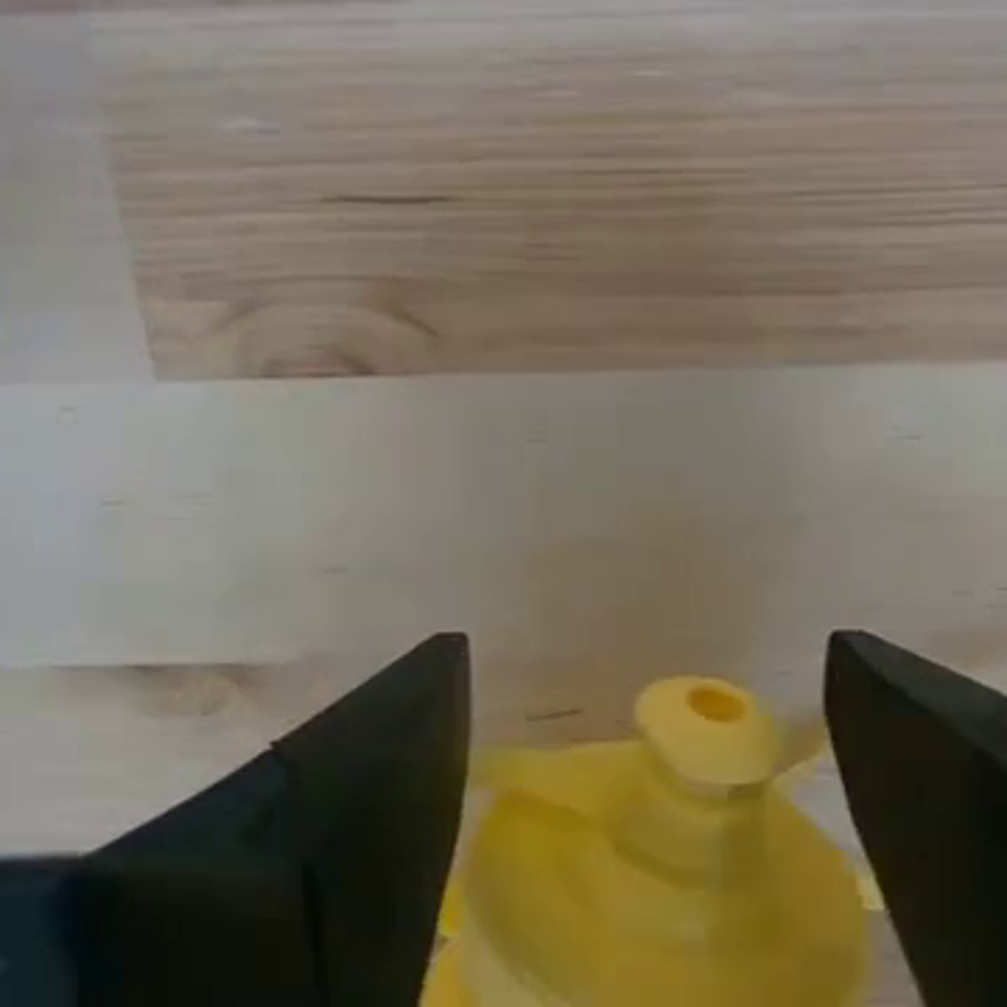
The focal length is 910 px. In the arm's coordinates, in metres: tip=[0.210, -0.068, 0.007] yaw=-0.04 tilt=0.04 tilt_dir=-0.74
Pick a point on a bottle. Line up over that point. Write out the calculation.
Bottle: at (672, 837)
Where the gripper would land: (642, 589)
Error right in the picture: about -0.001 m
Error up in the picture: about -0.006 m
Picture right, in the arm's axes = (cos(yaw), sin(yaw)) = (cos(-0.04), sin(-0.04)) = (0.999, -0.040)
Picture up, in the arm's axes = (-sin(yaw), cos(yaw)) = (0.040, 0.999)
Move = error right * picture right + error up * picture up = -0.001 * (0.999, -0.040) + (-0.006) * (0.040, 0.999) = (-0.001, -0.006) m
Target = tip + move = (0.210, -0.068) + (-0.001, -0.006) = (0.209, -0.074) m
Distance to move = sqrt((-0.001)^2 + (-0.006)^2) = 0.006 m
Lined up to begin with (within 0.02 m)? 0.006 < 0.02, so yes
